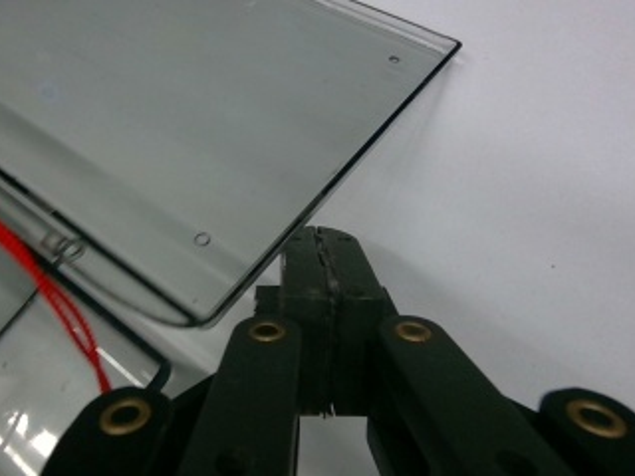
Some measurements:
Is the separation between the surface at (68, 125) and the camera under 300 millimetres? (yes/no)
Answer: Yes
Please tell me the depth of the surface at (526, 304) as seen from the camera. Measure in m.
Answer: 0.116 metres
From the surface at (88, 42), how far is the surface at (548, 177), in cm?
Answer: 16.4 centimetres
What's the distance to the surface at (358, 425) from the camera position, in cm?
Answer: 10.5 centimetres
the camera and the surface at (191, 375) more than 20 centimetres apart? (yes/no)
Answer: No
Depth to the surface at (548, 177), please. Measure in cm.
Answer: 13.0 centimetres
